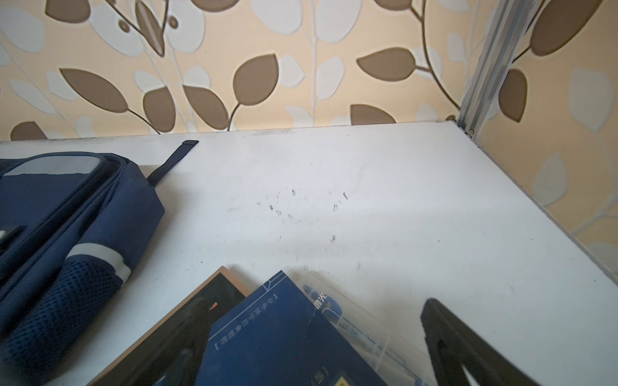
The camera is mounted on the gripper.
depth to pixel <268, 353> ... 13.7 centimeters
distance from camera to pixel <200, 191> ... 30.7 centimeters
Distance (pixel <394, 261>, pixel <313, 278>) ... 8.1 centimeters
depth of pixel <313, 278> ... 20.3 centimeters
pixel <272, 193> observed depth ... 29.7 centimeters
depth at pixel <70, 334> ... 16.0 centimeters
